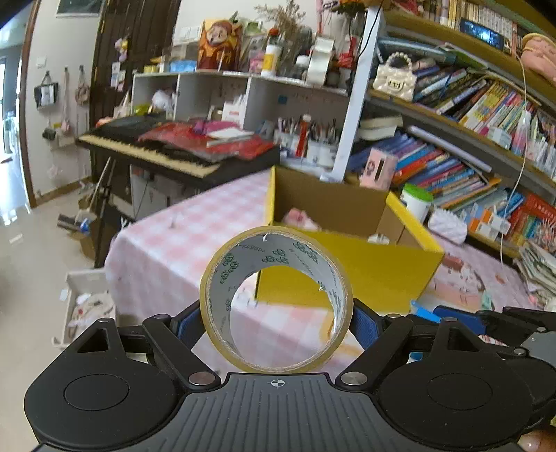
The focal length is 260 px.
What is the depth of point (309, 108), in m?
1.041
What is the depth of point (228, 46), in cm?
82.4
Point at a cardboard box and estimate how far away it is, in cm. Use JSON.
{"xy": [391, 275], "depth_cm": 32.2}
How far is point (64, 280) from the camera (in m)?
1.126
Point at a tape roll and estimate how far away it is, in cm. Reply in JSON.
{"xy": [259, 248], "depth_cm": 16.4}
